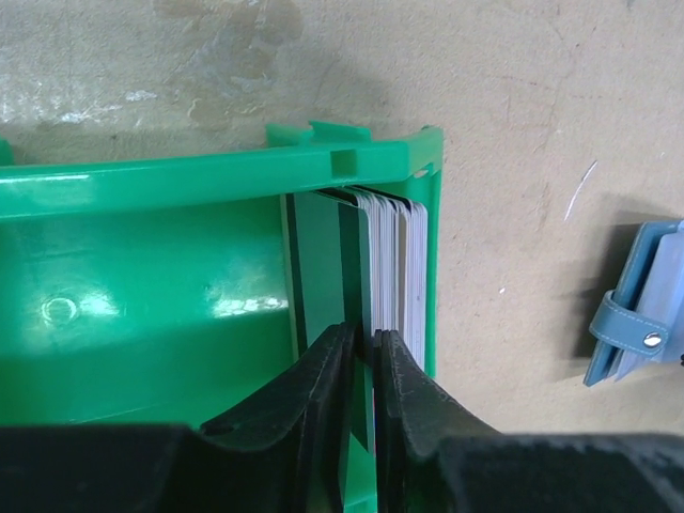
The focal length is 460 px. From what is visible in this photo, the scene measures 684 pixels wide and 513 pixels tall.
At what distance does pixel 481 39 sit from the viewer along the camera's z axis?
0.20 meters

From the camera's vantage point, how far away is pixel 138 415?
196 mm

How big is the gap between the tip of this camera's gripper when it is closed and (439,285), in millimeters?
94

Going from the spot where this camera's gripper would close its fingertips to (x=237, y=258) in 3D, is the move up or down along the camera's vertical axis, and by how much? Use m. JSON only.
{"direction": "up", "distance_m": 0.025}

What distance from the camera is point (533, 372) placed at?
27.5cm

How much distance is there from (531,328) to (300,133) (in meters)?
0.18

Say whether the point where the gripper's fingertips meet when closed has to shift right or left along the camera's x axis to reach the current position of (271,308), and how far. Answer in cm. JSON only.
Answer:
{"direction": "left", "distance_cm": 3.7}

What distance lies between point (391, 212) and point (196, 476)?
3.90 inches

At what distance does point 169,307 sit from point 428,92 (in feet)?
0.46

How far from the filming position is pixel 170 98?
0.551ft

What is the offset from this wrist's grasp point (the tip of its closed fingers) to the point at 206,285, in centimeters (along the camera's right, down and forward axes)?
(-6.1, -1.4, 4.3)

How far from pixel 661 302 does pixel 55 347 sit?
1.048ft

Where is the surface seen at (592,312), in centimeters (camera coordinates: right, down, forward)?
(15.9, 3.6, 27.6)

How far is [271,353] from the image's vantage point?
0.688 feet

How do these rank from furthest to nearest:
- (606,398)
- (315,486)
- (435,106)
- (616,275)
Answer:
(606,398) > (616,275) > (435,106) > (315,486)

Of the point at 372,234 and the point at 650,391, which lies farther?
the point at 650,391

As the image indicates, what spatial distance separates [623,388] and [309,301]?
10.48 inches

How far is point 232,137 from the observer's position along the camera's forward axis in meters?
0.18

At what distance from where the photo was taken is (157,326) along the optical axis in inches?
7.43

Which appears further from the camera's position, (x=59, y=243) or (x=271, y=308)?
(x=271, y=308)

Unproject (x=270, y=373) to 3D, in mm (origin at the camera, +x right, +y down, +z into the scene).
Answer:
(-32, 53, 213)

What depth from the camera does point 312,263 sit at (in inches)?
6.65

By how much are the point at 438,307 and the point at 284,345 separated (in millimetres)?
81

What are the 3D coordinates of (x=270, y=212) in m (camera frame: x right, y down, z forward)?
(-0.028, -0.018, 0.191)

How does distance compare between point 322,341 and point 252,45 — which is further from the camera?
point 252,45

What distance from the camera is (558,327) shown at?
0.27 m

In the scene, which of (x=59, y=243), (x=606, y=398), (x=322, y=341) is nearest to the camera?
(x=322, y=341)
